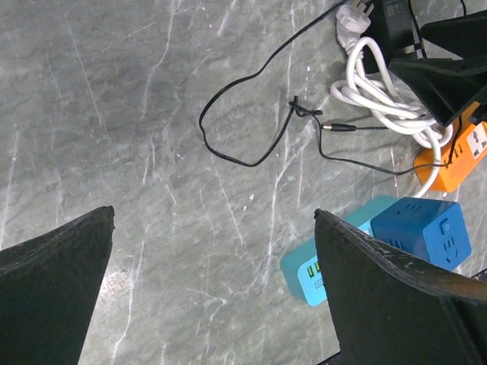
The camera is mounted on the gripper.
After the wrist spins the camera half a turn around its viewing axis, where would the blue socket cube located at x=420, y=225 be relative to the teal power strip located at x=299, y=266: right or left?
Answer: left
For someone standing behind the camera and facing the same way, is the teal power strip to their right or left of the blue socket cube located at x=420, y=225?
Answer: left
